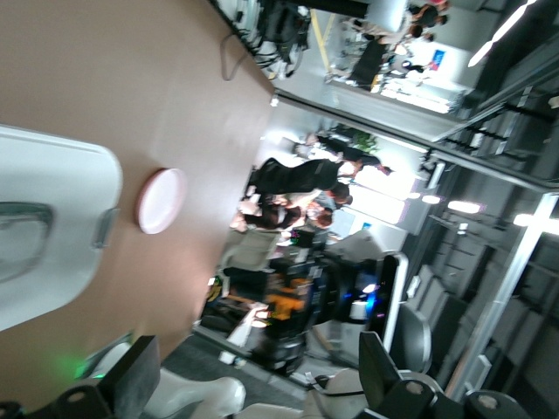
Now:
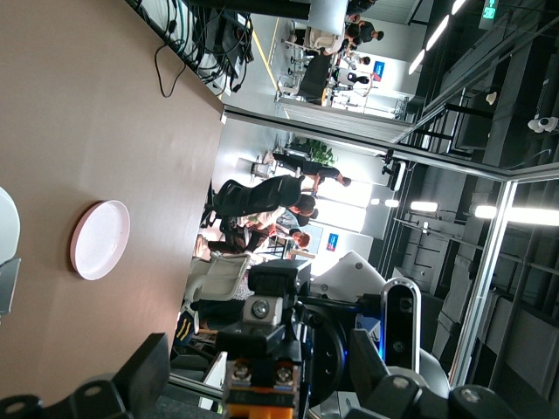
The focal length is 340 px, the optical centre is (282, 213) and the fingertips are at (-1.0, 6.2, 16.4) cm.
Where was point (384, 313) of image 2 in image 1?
[378, 274]
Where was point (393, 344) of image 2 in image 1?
[381, 294]
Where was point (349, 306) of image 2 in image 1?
[353, 265]
